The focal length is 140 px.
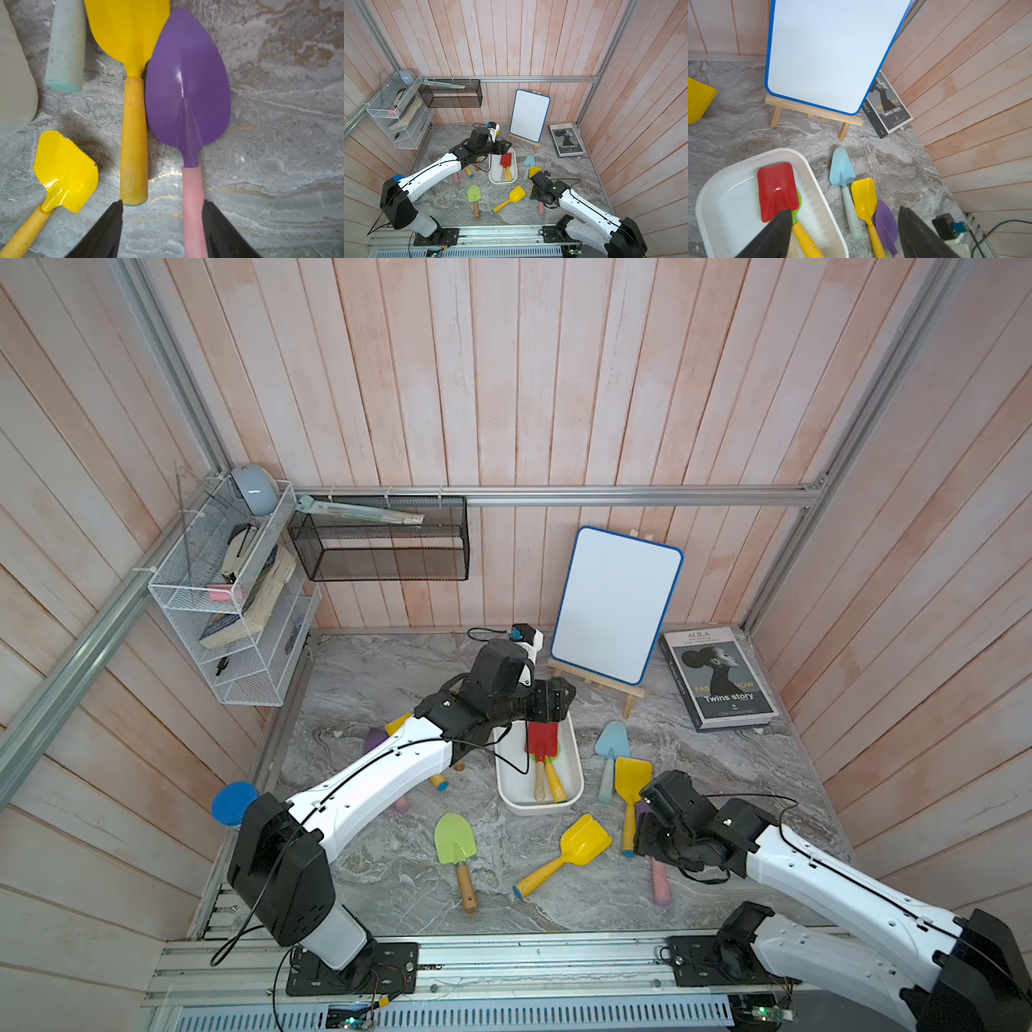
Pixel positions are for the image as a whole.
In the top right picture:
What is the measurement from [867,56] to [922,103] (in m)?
0.432

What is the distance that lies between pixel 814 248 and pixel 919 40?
697mm

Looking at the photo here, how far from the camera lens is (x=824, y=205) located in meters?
0.258

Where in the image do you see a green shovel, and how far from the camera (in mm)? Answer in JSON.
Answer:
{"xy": [806, 241], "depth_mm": 250}

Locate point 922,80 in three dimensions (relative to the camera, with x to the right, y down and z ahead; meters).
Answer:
(0.250, -0.184, 0.620)

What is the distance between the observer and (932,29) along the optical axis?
1.837 feet

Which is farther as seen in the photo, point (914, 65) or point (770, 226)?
point (914, 65)

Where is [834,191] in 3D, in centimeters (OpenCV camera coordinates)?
(-6.3, 14.3, 34.3)

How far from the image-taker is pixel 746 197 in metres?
0.244

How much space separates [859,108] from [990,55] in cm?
44.3

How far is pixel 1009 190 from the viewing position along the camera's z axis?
1.720 feet

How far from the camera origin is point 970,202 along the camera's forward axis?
60.2 cm

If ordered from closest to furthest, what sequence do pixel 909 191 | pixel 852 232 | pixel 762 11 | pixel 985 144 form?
pixel 852 232, pixel 762 11, pixel 909 191, pixel 985 144

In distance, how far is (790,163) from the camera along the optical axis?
0.293 meters

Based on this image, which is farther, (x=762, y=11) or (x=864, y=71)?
(x=762, y=11)

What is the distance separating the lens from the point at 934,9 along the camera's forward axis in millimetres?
542

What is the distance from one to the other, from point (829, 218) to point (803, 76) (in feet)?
0.828

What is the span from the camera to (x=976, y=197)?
588mm

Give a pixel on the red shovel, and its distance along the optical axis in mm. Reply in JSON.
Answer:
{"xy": [776, 190], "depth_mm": 261}
